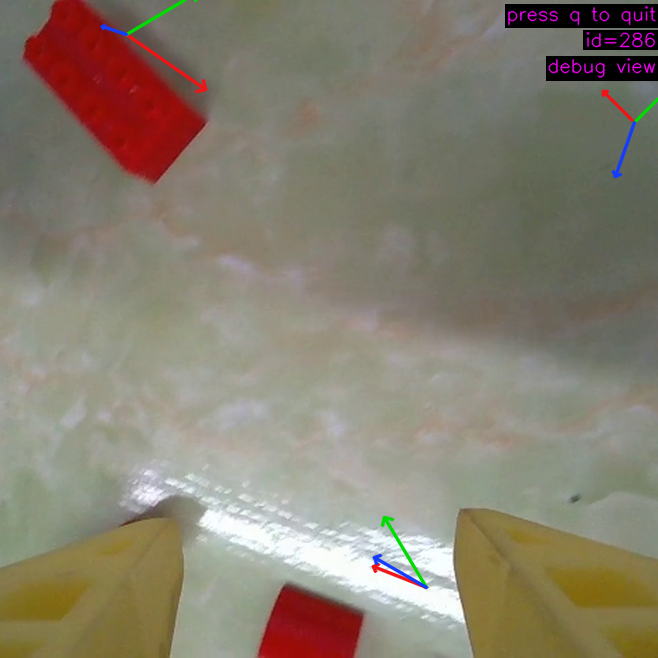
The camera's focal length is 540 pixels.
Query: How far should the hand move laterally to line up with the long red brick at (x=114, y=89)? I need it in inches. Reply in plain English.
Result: From here, 2.7 inches to the left.
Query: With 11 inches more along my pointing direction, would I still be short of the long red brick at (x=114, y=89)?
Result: no
